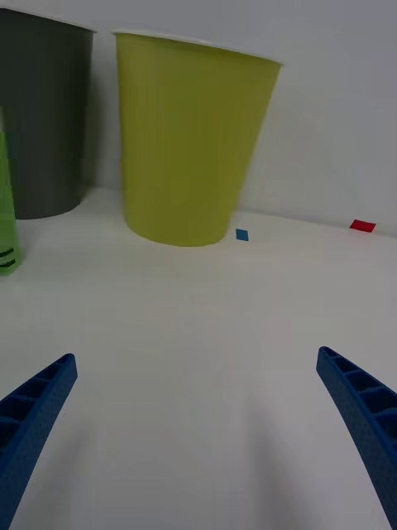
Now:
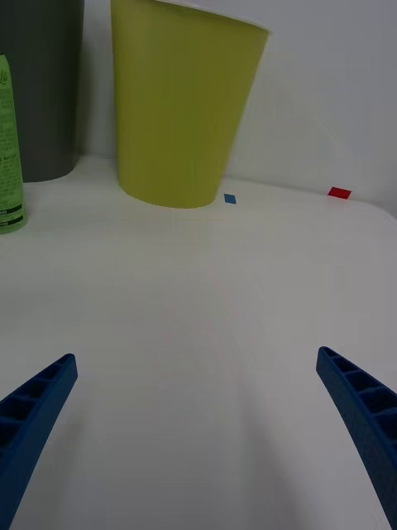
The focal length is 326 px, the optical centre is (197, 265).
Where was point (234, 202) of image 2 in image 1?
[246, 239]
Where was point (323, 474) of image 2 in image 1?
out of view
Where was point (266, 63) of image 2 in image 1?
[281, 94]
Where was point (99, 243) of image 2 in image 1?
[95, 290]
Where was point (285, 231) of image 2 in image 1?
[301, 272]
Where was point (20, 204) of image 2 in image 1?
[11, 248]
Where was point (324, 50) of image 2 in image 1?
[343, 80]
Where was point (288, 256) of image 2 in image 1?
[303, 303]
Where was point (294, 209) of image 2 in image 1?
[311, 246]
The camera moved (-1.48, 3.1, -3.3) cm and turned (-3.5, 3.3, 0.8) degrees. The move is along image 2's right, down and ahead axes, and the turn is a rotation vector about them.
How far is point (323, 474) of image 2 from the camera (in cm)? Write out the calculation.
In image 1: out of view, so can't triangulate
Depth: about 19.4 cm
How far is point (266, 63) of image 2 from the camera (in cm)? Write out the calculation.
In image 1: (281, 94)
Lens distortion: small
Corrected for the turn = (281, 94) rotated by (3.5, -3.3, -0.8) degrees = (261, 69)
Parallax in y = 69 - 63 = 6 px, too small to triangulate
Depth: about 51.2 cm
